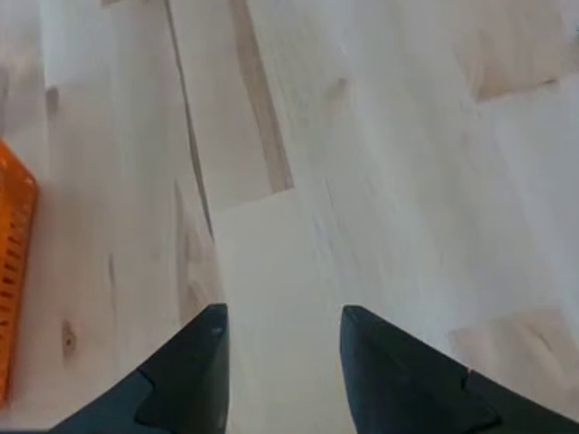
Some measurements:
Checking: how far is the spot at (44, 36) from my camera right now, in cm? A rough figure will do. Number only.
31
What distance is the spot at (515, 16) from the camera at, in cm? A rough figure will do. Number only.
24
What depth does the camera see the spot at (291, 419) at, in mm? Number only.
205
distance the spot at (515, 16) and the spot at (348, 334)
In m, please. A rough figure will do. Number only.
0.20
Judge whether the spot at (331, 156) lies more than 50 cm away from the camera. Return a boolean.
False
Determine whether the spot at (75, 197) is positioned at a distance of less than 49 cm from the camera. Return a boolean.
True
